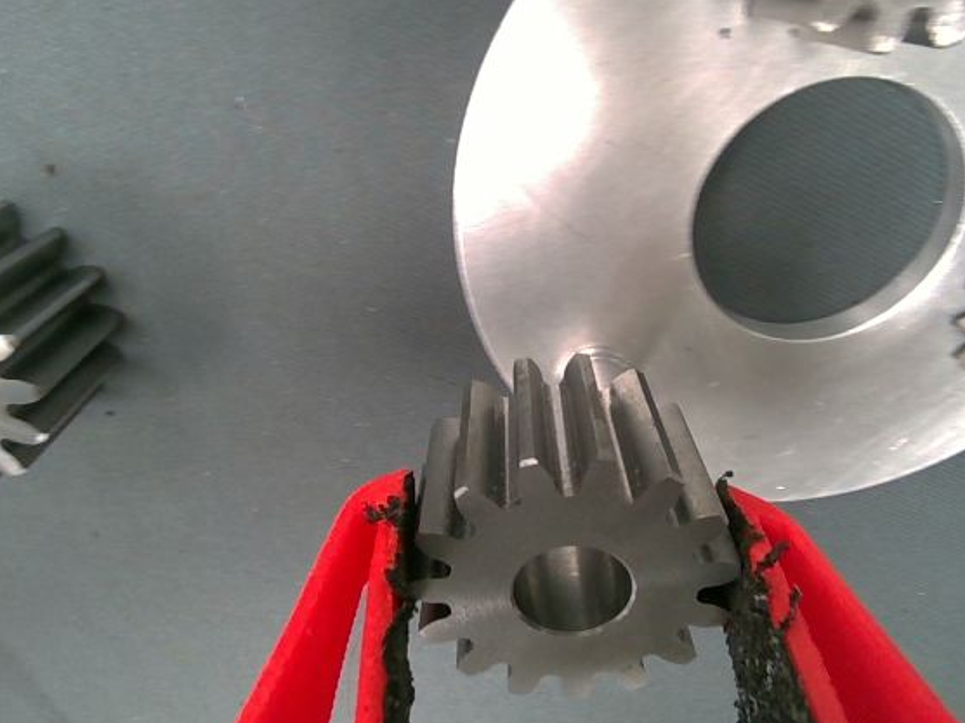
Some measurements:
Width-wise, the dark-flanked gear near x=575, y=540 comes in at 3.6 centimetres.
